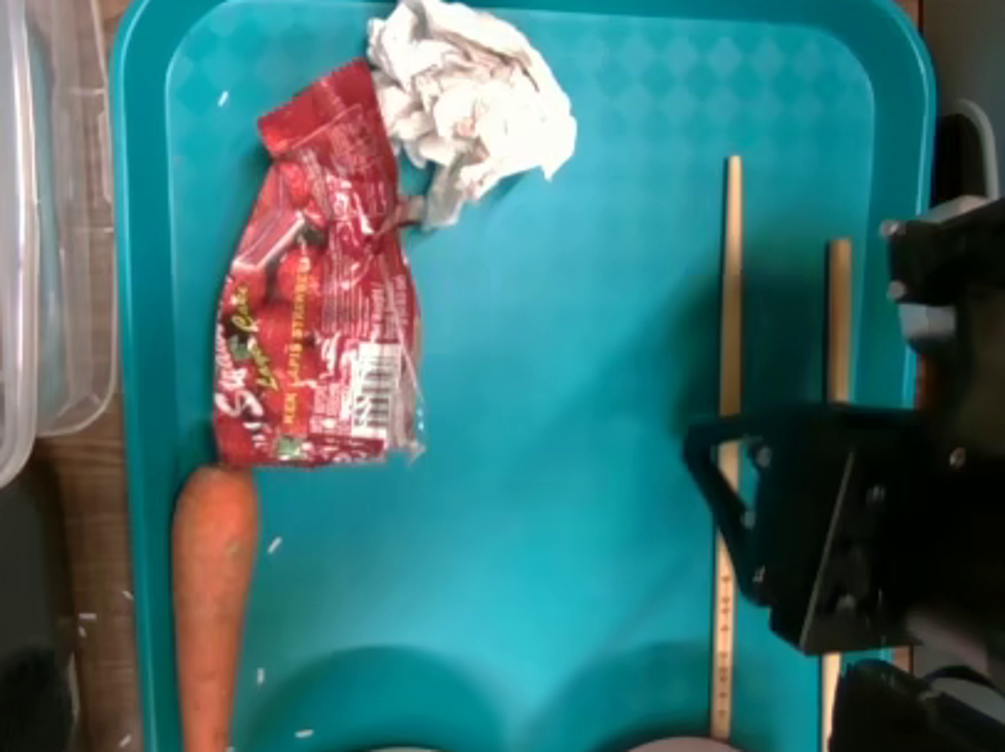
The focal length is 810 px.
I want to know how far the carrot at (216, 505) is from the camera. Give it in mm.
around 278 mm
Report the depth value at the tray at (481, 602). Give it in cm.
around 32.4 cm
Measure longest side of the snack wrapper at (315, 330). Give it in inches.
around 5.1 in
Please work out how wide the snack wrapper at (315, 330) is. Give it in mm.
around 58 mm
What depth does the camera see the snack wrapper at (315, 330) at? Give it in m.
around 0.278 m
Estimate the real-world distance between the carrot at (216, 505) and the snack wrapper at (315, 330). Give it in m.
around 0.070 m
